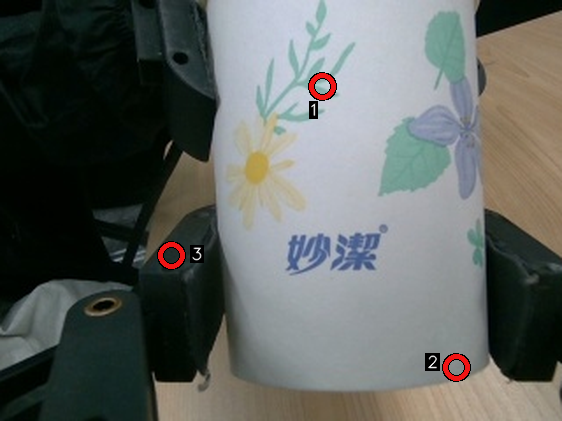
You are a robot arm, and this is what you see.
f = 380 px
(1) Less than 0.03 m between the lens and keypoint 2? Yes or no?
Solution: No
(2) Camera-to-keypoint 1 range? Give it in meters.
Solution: I'd estimate 0.069 m.
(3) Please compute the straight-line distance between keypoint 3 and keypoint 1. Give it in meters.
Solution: roughly 0.043 m
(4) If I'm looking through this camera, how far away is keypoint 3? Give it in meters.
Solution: Somewhere near 0.077 m.
